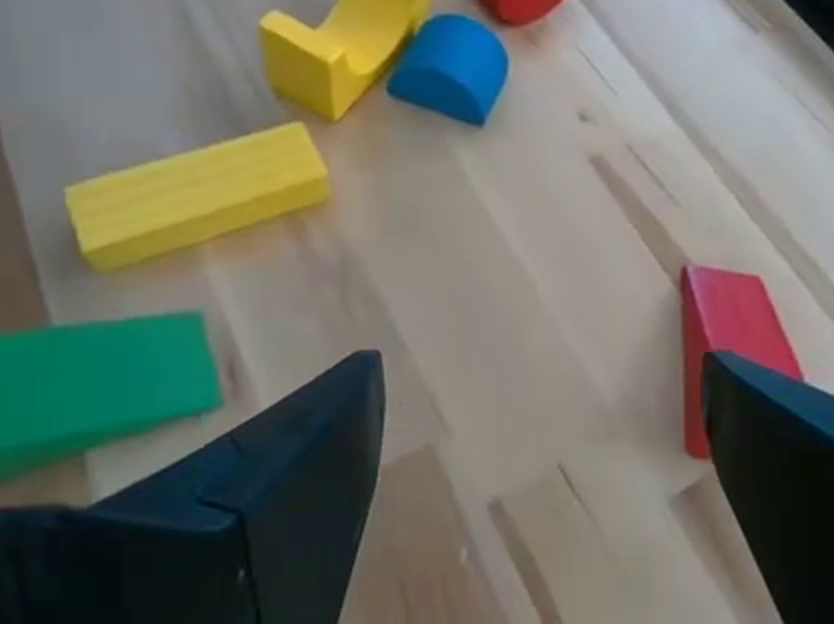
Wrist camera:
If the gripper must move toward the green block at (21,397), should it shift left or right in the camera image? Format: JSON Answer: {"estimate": "left"}
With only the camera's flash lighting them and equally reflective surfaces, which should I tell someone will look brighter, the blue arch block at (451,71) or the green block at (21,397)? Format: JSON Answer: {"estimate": "the green block"}
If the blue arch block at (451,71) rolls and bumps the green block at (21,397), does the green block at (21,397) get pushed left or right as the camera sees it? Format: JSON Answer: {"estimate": "left"}
